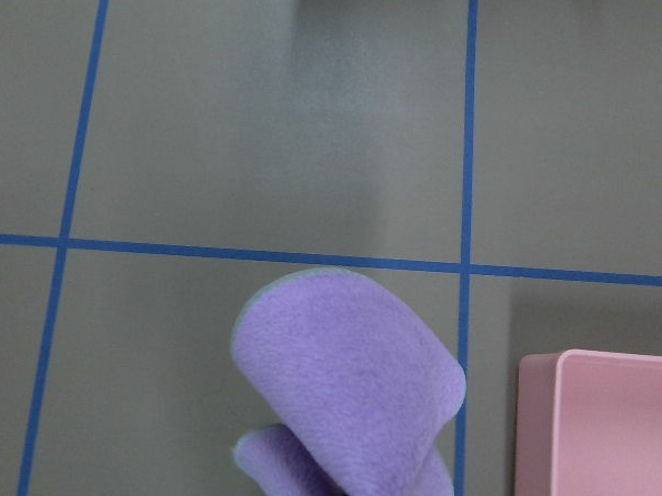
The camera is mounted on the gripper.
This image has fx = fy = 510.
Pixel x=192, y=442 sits 482 mm from the camera.
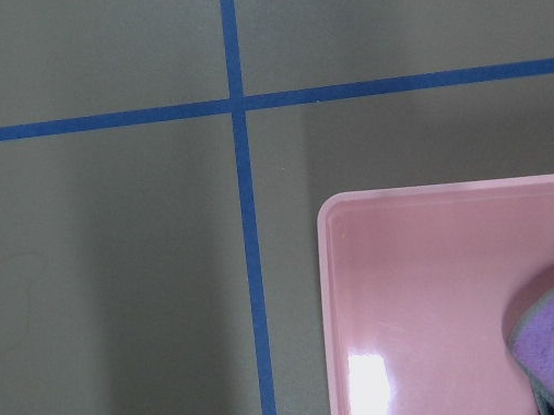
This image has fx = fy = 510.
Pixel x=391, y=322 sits 357 mm from the camera.
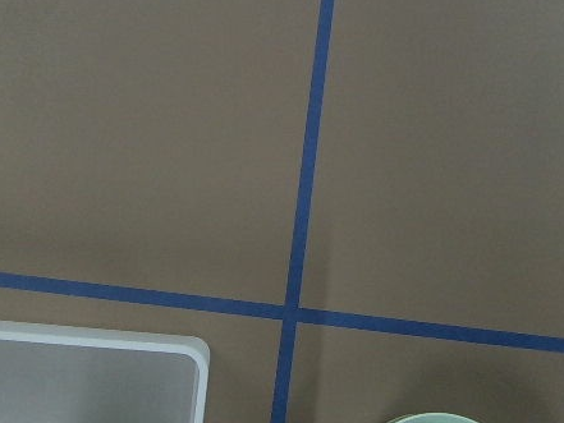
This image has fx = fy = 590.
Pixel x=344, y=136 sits 432 mm from the camera.
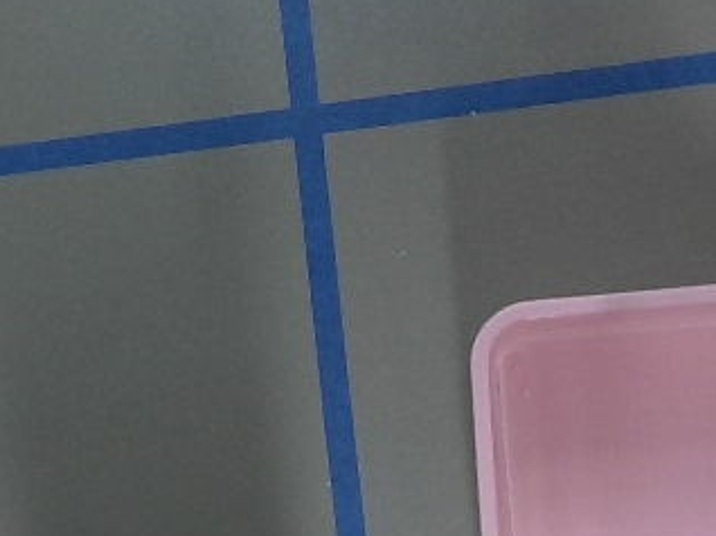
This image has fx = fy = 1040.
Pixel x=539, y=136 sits 357 mm from the camera.
